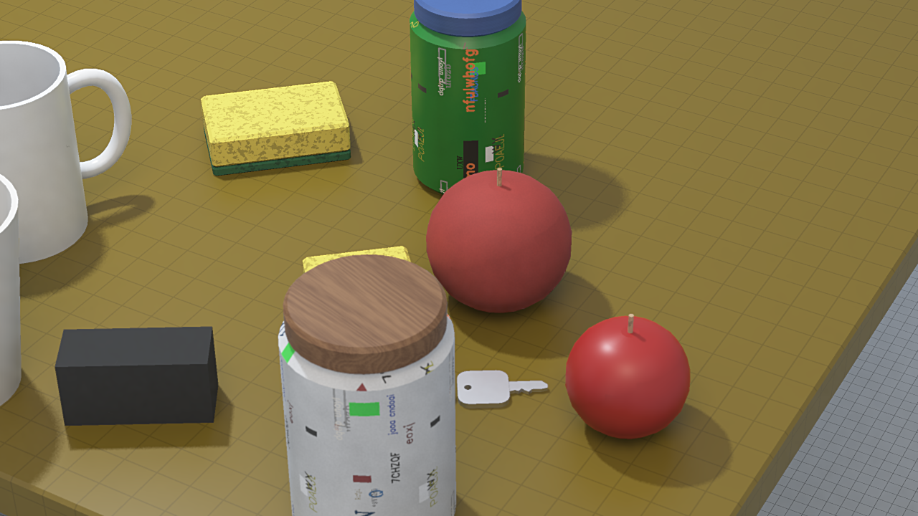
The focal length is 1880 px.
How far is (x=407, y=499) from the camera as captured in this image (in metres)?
0.853

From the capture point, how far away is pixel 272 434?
953mm

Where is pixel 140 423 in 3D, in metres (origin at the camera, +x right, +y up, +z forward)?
(-0.162, -0.085, 0.960)

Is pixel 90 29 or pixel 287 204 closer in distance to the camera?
pixel 287 204

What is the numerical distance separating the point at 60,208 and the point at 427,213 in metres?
0.212

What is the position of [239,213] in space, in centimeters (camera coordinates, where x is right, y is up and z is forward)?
(-13.0, 2.7, 111.5)

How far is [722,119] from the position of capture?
1197 mm

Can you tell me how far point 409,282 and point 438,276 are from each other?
174 millimetres

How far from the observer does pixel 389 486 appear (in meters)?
0.845

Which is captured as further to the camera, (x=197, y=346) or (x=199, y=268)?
(x=199, y=268)

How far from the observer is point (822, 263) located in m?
1.070

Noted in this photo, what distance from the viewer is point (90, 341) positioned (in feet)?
3.128

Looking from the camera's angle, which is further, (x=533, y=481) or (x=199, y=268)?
(x=199, y=268)

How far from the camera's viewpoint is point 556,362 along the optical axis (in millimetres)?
999

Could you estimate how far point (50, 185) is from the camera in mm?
1057

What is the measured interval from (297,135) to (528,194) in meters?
0.200

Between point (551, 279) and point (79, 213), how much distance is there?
11.18 inches
